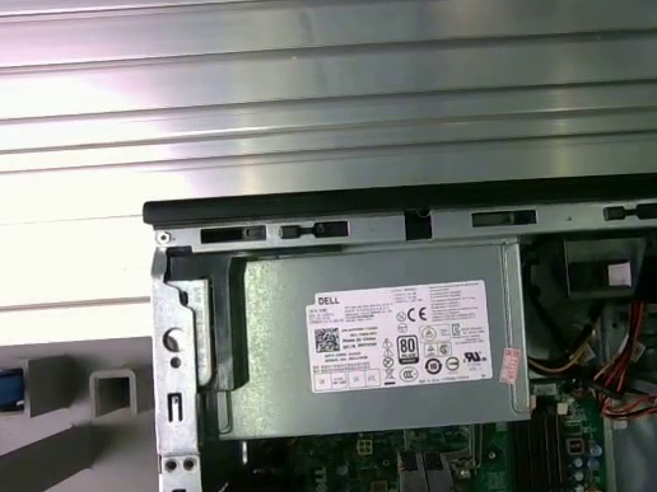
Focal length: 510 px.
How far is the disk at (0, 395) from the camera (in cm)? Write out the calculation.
Actual size ≈ 2.6 cm
Edge pixels: (0, 369), (0, 411)
Size in the image = 411 - 369 = 42 px
Depth = focal length × actual size / size in the image = 510 × 2.6 / 42 = 31.6 cm
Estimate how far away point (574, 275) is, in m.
0.221
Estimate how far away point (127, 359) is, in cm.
36.5
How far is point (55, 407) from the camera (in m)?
0.346
